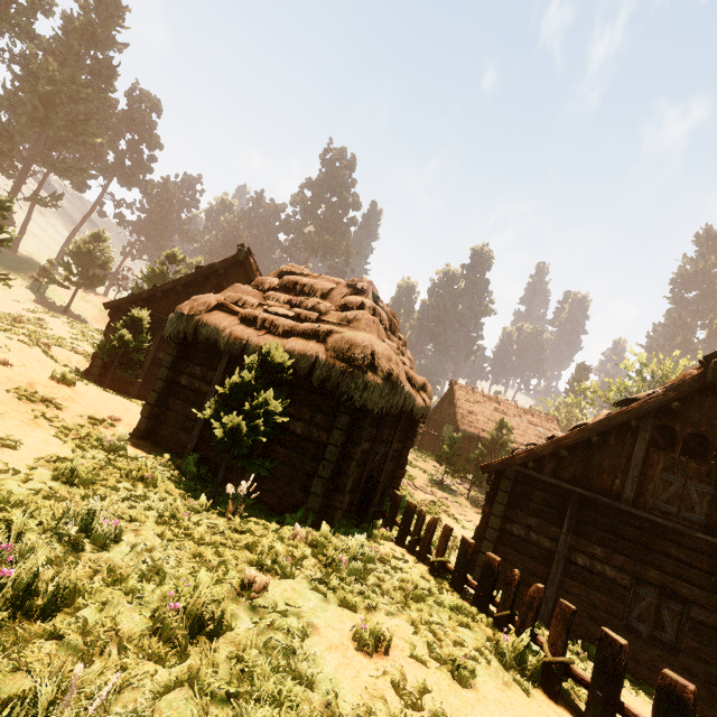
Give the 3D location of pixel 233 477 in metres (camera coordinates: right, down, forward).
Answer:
(-3.11, 2.97, 8.93)

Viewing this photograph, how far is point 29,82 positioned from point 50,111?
268 centimetres

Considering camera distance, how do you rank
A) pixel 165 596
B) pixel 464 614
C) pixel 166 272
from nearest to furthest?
pixel 165 596 → pixel 464 614 → pixel 166 272

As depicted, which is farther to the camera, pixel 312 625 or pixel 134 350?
pixel 134 350

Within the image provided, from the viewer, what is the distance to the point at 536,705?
419cm

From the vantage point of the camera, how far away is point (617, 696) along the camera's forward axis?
13.0 feet

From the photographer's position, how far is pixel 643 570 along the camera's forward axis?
8750 mm

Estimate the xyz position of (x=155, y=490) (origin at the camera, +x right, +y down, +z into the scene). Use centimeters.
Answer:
(-374, 242, 659)

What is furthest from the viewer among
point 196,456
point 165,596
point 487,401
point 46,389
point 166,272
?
point 487,401

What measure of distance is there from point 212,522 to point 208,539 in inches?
20.3

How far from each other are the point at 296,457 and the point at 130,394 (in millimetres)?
11616

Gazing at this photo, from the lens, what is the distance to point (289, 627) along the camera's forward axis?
3848mm

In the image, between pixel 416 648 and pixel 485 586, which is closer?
pixel 416 648

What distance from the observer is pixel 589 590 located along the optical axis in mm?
9156

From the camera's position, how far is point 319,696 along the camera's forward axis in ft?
10.7

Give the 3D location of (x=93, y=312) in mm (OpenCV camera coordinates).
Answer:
(-31318, -5496, 42375)

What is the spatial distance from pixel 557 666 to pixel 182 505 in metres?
6.03

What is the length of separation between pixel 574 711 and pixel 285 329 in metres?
8.18

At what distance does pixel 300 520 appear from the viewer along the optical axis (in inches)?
304

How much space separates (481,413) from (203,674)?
34.9 m

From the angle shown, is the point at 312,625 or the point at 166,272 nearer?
the point at 312,625

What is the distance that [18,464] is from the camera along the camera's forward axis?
570 cm

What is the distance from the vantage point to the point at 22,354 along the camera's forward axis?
11500 mm
